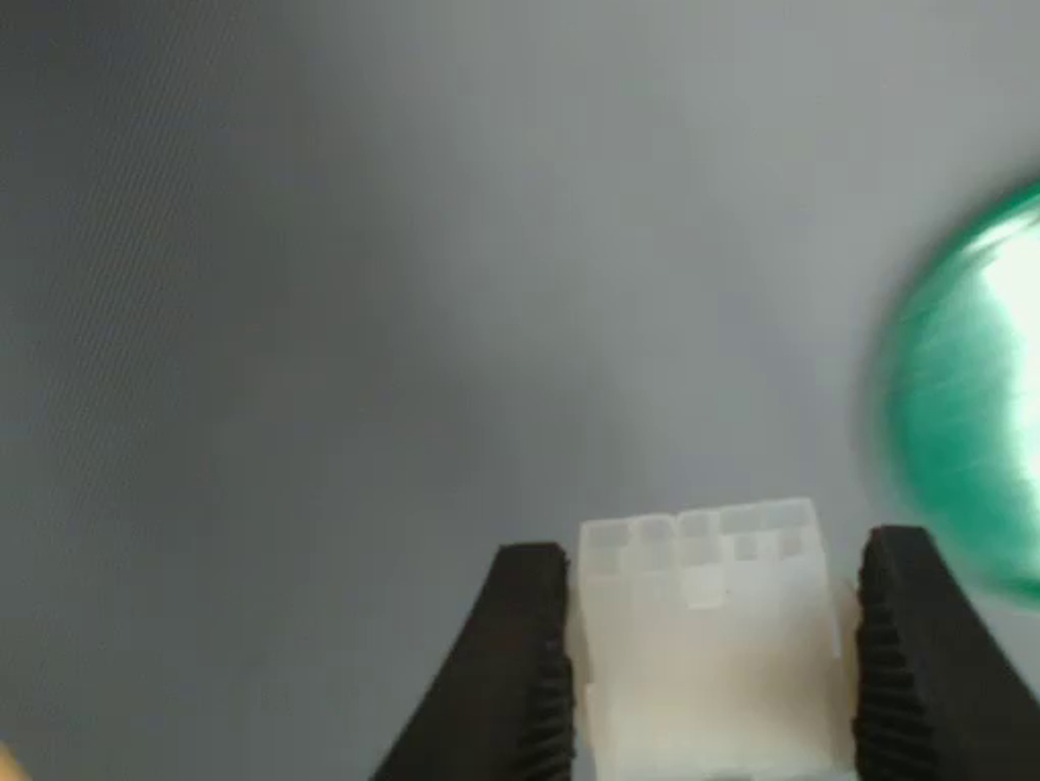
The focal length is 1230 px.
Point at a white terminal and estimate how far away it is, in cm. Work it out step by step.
Location: (708, 663)
Endpoints: (575, 664), (841, 635)
Span in the image = sqrt((841 - 575)^2 + (664 - 635)^2) = 268 px
True span ≈ 2.5 cm
Depth = focal length * true span / span in the image = 1230 * 2.5 / 268 = 11.5 cm
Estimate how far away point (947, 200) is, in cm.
23.3
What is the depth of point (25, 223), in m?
0.212
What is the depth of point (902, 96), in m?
0.228
